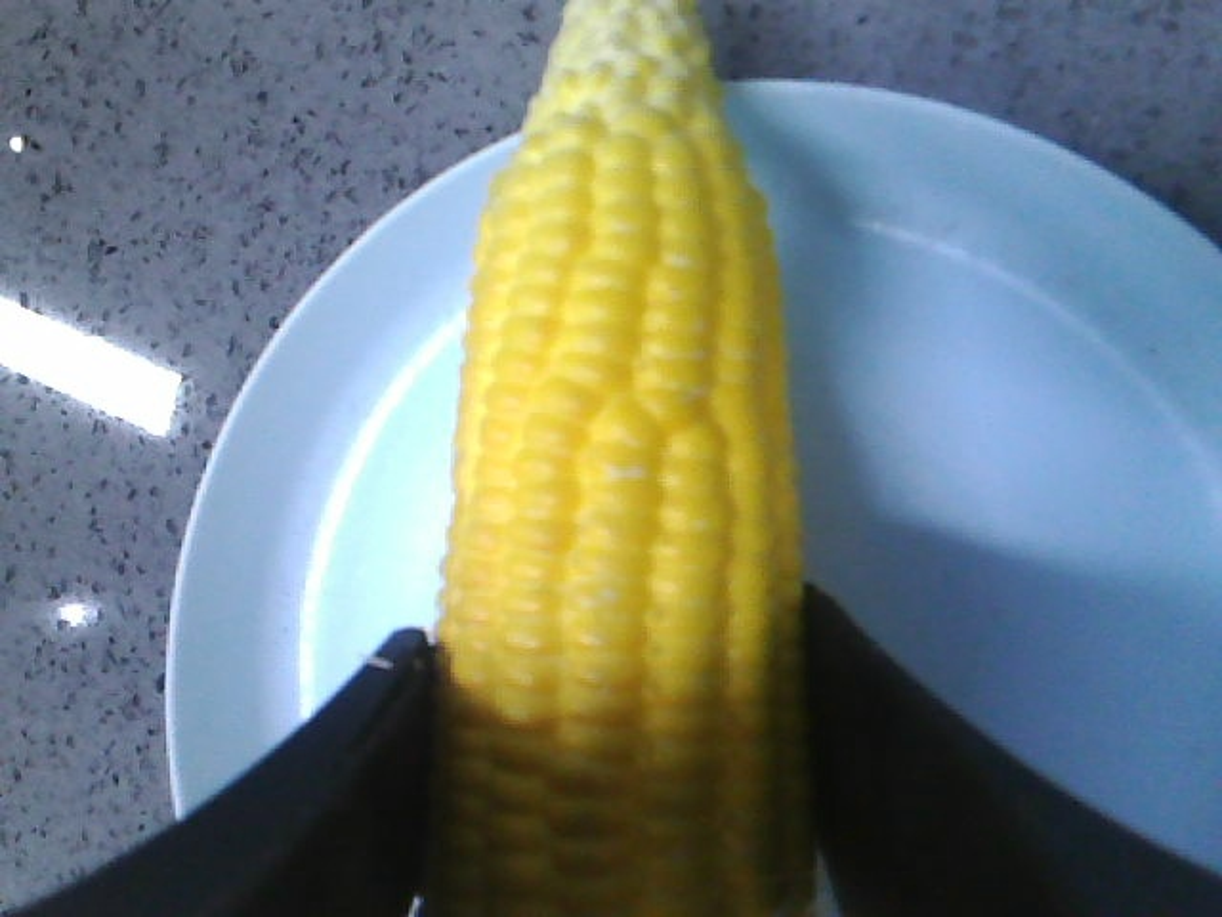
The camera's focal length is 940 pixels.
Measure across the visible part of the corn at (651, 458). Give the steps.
True size: about 4.1 cm
Edges: (455, 458), (791, 458)
Size in pixels = 791 - 455 = 336 px
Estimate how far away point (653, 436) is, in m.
0.104
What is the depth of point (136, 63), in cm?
20.1
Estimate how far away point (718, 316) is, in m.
0.109
